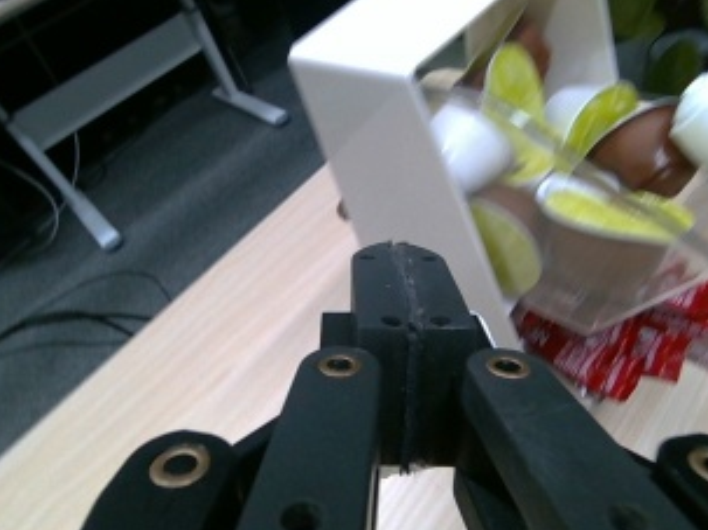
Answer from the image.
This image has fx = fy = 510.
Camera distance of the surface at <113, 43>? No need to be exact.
1.8 m.

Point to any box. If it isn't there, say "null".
<382, 122>

